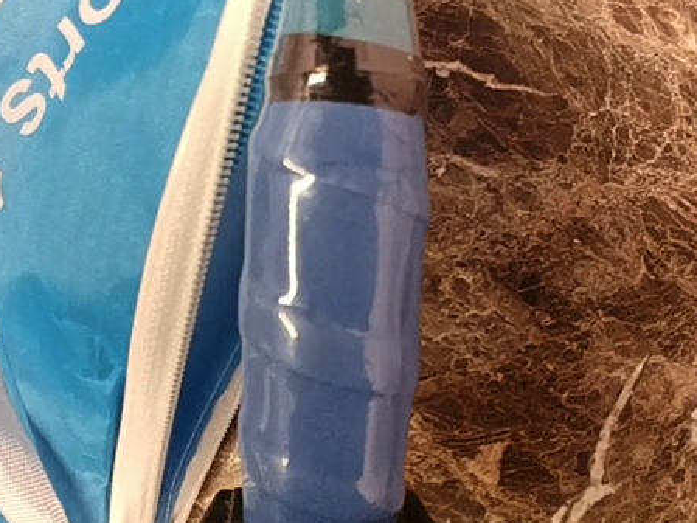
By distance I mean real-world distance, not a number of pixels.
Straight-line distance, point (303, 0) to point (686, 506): 19.6 cm.
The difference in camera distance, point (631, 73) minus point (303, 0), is 10.4 cm.
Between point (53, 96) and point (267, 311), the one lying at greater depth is point (53, 96).
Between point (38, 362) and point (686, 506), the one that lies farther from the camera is point (686, 506).
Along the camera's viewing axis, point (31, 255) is 11.1 cm out.
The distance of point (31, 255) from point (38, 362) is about 2.7 cm.
